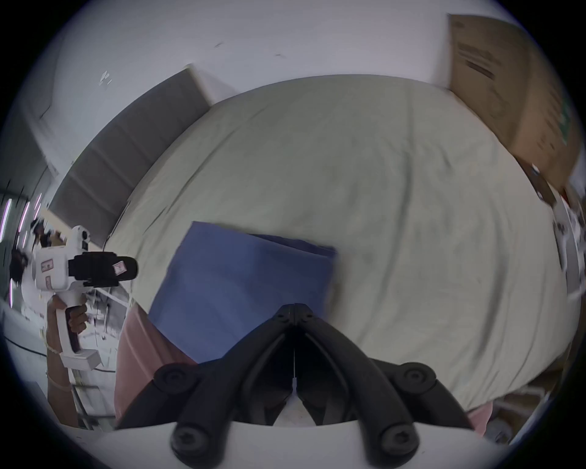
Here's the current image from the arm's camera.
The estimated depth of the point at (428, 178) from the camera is 21.7 cm.
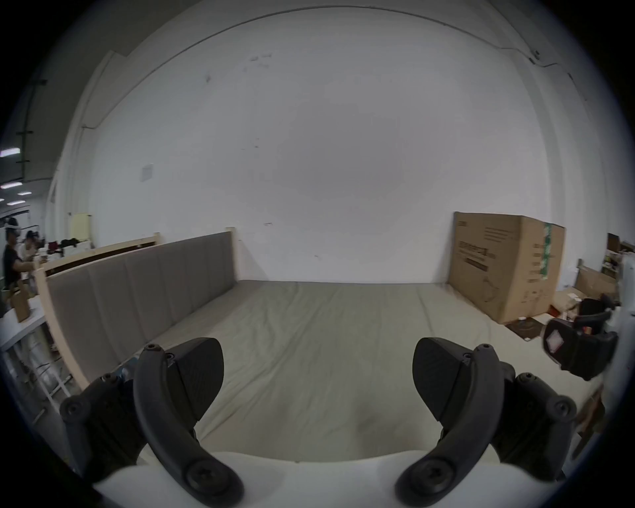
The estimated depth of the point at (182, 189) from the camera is 121.1 cm.
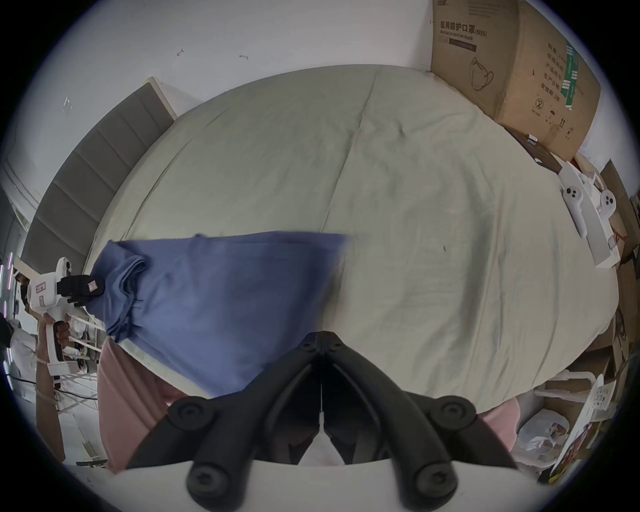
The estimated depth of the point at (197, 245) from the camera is 20.2 cm.
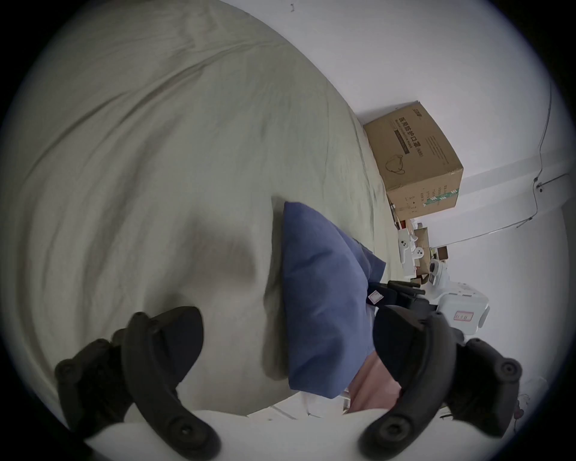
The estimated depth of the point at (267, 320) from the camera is 12.8 cm.
